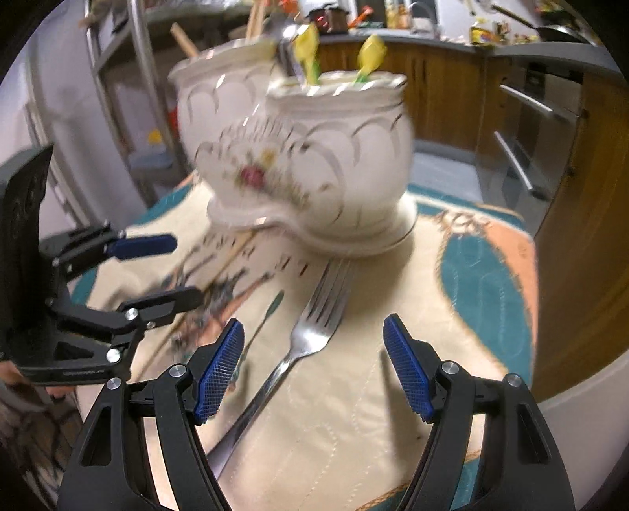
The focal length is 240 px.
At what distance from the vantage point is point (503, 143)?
58.2cm

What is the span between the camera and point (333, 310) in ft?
0.48

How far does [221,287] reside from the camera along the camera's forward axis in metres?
0.17

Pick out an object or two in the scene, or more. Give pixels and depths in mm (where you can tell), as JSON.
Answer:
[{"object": "steel fork", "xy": [311, 326], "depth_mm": 142}, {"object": "oven", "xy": [531, 130]}, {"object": "holder", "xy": [315, 157], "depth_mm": 111}]

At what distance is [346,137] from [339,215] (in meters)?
0.05

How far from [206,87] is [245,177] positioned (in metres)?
0.07

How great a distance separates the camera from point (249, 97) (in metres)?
0.12

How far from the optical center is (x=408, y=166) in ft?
0.41

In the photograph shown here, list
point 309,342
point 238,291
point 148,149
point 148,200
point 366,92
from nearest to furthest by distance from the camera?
point 366,92 → point 309,342 → point 238,291 → point 148,149 → point 148,200

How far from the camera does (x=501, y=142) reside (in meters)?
0.59

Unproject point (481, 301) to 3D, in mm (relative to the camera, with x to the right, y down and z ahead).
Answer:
(111, 28, 132)

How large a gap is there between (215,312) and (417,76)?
5.035 ft

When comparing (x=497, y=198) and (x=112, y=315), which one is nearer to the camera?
(x=112, y=315)

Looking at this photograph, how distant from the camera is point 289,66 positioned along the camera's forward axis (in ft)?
2.26

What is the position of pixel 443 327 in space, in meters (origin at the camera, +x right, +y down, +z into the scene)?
(0.078, 0.040, 0.128)

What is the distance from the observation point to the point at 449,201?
0.658 ft

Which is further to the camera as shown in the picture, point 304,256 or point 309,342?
point 304,256

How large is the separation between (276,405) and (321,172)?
123 mm
